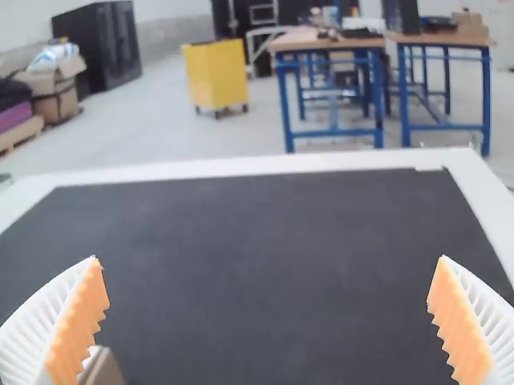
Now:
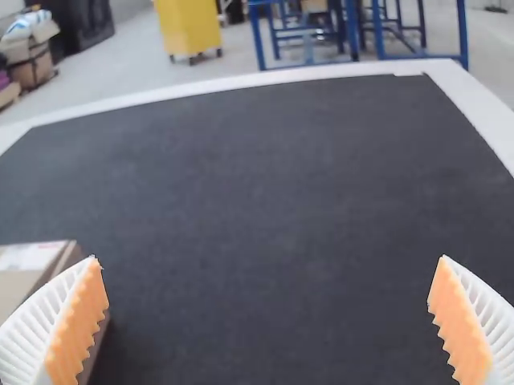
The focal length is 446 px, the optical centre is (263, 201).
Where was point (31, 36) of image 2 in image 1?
[57, 70]
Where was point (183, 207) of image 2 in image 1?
[201, 308]
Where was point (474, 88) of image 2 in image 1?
[490, 186]
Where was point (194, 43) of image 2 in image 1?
[220, 98]
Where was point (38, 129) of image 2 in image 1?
[62, 191]
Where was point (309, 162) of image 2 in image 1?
[323, 271]
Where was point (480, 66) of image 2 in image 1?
[503, 138]
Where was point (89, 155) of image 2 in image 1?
[112, 232]
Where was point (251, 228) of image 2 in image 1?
[264, 338]
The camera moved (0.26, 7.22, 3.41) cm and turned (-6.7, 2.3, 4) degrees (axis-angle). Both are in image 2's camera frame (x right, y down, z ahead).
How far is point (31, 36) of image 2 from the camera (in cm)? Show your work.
Match in image 1: (57, 70)
Lens distortion: too large to triangulate
Depth ≈ 486.4 cm
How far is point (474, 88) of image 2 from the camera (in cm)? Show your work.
Match in image 1: (490, 186)
Lens distortion: too large to triangulate
Depth ≈ 77.5 cm
